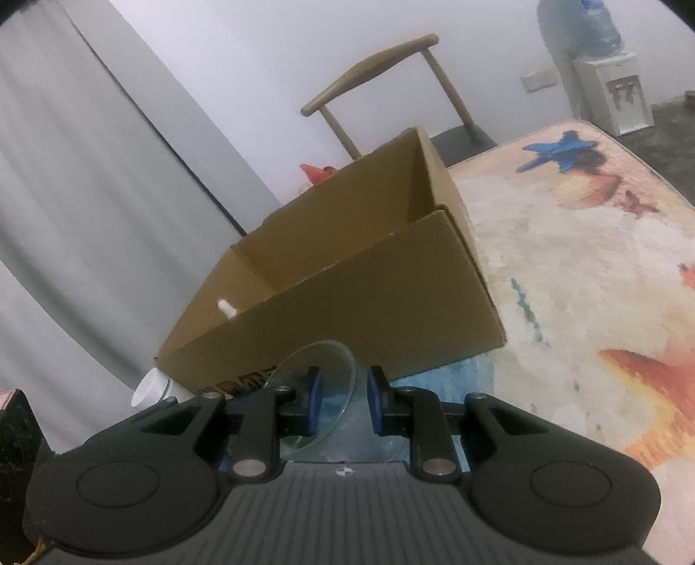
Estimate the extra distance from the camera to the patterned rug near (564, 261) compared with the surface at (196, 445). Tell me briefly.
Answer: About 6.0 inches.
What's the distance to the surface at (539, 107) from the camera position? Tell me briefly.
Answer: I'd say 45.1 inches.
Is the box near (369, 313) nearer the camera than the white container near (152, 387) is?
Answer: yes
At what distance from the camera does the surface at (135, 134) appear? Tell me briefly.
Answer: The depth is 41.8 inches.
For my depth test, please say which of the surface at (296, 257) and the surface at (608, 398) is the farther object. Tell me briefly.
Answer: The surface at (296, 257) sits farther back.
Farther one, the surface at (128, 106) or the surface at (88, 287)? Tell me briefly.
Answer: The more distant is the surface at (128, 106).
Between the box near (369, 313) and the patterned rug near (564, 261), how far is it? Tell me briefly.
Answer: roughly 6.4 inches
